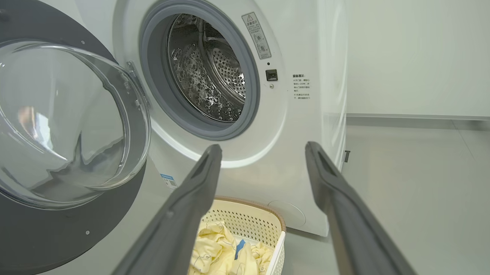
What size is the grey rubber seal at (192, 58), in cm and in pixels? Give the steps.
Physical span ~ 32.4 cm
Edges: (157, 3), (241, 133)
Apparent span = sqrt((241 - 157)**2 + (133 - 3)**2) = 155 px
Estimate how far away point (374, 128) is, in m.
1.039
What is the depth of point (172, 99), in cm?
58.5
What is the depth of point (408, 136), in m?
0.929
